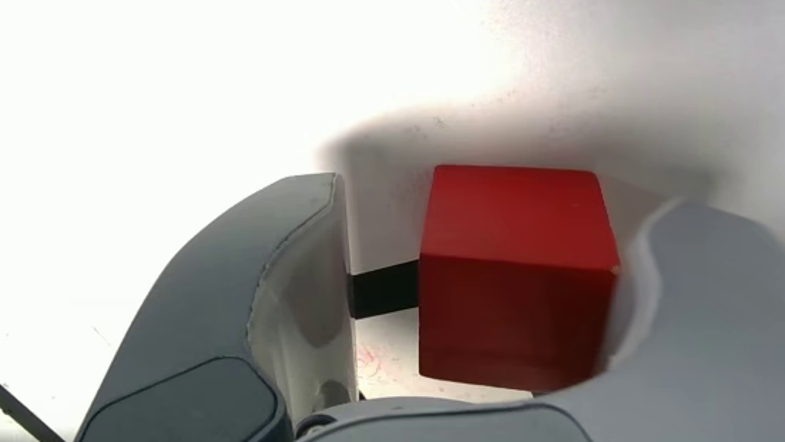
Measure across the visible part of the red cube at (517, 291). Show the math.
Physical size ~ 5.4 cm
Opposite edges: (512, 387), (524, 168)
Size in the image = sqrt((524 - 512)**2 + (387 - 168)**2) = 219 px
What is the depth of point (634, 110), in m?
0.128
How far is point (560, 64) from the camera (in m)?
0.126
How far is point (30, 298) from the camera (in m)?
0.231
